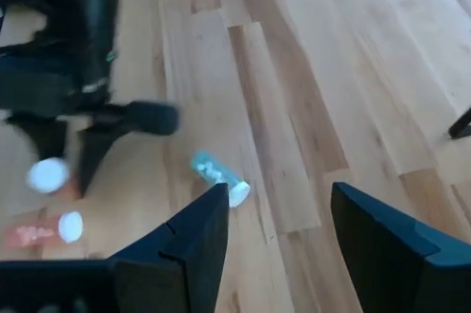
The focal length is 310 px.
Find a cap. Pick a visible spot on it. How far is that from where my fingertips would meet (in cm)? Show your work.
Where the fingertips would meet: pixel (285, 194), depth ≈ 10.9 cm
Cap: pixel (50, 171), depth ≈ 25.6 cm
Forward = object depth - fingertip depth = 25.6 - 10.9 = 14.7 cm
Right of the fingertips ≈ -18.3 cm
Down from the fingertips ≈ 0.6 cm
Total distance = sqrt(forward^2 + right^2 + down^2) = sqrt(14.7^2 + (-18.3)^2 + 0.6^2) = 23.5 cm
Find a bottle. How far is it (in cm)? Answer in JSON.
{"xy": [208, 166], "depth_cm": 31.6}
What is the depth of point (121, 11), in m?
0.441
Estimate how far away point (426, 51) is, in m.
0.379
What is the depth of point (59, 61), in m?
0.223
